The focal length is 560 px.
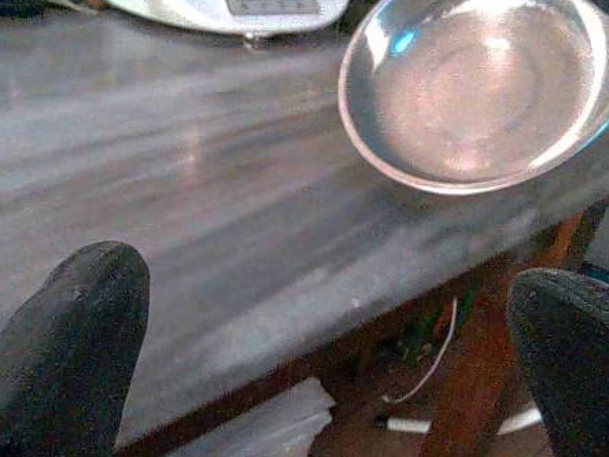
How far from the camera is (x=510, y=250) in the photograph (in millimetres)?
344

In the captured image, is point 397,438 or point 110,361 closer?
point 110,361

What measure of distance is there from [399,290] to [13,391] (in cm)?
22.6

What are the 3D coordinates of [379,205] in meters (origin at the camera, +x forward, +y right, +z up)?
(0.335, 0.044, 0.014)

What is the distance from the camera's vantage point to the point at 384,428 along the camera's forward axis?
40.64 inches

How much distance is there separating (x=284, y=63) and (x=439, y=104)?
0.259 m

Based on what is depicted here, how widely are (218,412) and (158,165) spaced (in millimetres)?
174

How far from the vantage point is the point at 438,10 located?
1.218 ft

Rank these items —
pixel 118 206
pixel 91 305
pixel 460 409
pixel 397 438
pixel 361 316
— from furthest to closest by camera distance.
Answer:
pixel 397 438
pixel 460 409
pixel 118 206
pixel 361 316
pixel 91 305

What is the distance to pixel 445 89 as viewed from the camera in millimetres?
357

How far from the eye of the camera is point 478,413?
0.636 m

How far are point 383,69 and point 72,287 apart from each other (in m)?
0.325

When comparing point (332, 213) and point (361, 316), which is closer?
point (361, 316)

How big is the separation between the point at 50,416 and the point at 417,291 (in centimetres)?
23.7

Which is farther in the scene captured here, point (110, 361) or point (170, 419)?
point (170, 419)

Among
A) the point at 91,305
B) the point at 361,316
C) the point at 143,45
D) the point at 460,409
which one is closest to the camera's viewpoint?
the point at 91,305

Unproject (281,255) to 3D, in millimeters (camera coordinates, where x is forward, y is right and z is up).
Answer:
(277, -11, -14)

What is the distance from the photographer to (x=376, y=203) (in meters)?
0.336

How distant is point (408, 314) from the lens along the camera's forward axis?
0.296 m

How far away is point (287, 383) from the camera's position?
0.248 m

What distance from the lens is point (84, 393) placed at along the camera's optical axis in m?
0.073

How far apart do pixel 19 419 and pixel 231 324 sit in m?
0.173

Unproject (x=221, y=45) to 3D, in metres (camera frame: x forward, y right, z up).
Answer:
(0.602, -0.089, 0.195)
